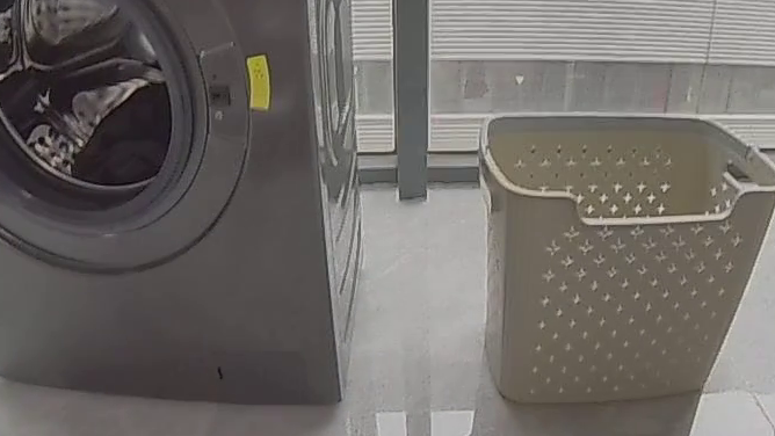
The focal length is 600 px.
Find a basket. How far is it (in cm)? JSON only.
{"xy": [586, 276], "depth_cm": 70.9}
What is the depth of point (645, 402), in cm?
81.5
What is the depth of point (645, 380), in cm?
79.5
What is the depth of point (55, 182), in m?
0.71
